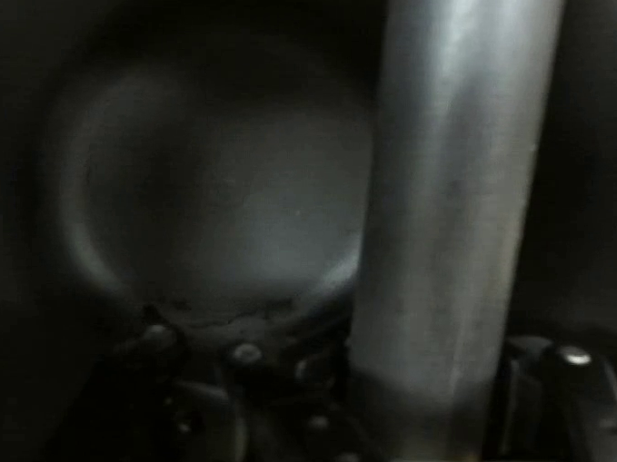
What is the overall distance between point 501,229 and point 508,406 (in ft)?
0.13

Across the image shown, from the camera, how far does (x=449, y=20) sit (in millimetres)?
103

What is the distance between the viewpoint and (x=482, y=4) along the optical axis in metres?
0.10

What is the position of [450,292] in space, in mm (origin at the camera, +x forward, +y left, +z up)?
(115, -24, -11)

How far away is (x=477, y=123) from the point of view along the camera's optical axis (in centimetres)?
10.7

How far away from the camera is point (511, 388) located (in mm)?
133

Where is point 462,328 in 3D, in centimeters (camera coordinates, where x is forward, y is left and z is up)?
(11.8, -2.7, -1.7)

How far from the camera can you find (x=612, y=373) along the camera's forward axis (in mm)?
122

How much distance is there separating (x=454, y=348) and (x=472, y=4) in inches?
2.25

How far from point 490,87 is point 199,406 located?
7.2 centimetres

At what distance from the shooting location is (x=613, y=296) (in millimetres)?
154

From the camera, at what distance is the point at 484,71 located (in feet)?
0.34

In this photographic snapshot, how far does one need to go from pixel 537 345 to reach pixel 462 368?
0.03 m

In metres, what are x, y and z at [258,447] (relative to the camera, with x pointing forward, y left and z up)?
(0.104, 0.008, -0.034)

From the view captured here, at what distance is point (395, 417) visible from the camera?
0.404 feet

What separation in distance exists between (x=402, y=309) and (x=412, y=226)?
0.01m

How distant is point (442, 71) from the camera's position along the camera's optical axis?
105 millimetres

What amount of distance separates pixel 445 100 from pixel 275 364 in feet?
0.18
